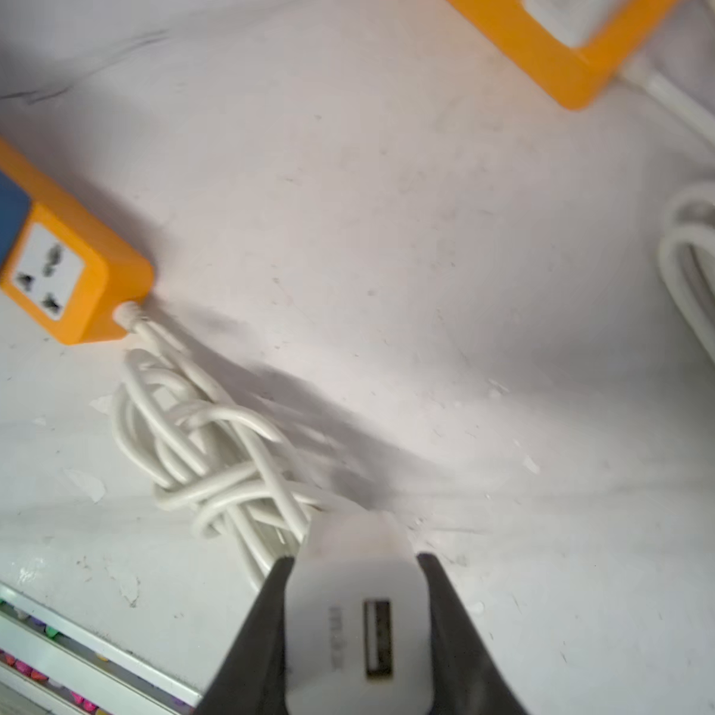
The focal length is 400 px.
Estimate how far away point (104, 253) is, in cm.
19.3
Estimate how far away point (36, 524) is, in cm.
24.3
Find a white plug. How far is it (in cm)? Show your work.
Position in the image: (357, 604)
Endpoints: (284, 615), (429, 612)
Apparent size = sqrt((429 - 284)**2 + (615 - 612)**2) = 145 px
True size ~ 2.6 cm
Depth = focal length * true size / apparent size = 400 * 2.6 / 145 = 7.2 cm
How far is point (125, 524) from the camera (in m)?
0.233
